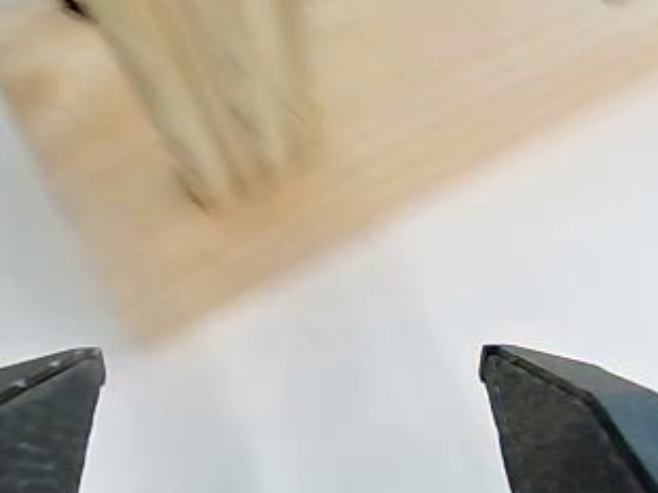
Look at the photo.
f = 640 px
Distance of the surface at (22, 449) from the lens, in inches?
2.8 in
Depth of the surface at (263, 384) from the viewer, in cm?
17.2 cm
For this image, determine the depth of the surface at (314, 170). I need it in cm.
18.8 cm
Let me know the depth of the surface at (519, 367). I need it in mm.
91 mm
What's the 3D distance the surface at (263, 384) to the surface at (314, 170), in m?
0.062 m
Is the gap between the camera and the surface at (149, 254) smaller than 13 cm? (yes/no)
no
